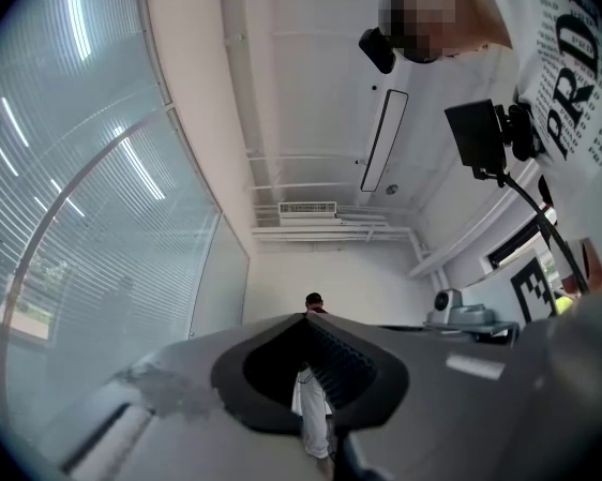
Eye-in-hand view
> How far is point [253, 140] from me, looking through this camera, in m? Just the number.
2.277
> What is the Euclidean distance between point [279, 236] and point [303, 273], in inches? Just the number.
34.5
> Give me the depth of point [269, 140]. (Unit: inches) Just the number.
86.4
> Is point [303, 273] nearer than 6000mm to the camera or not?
Yes.
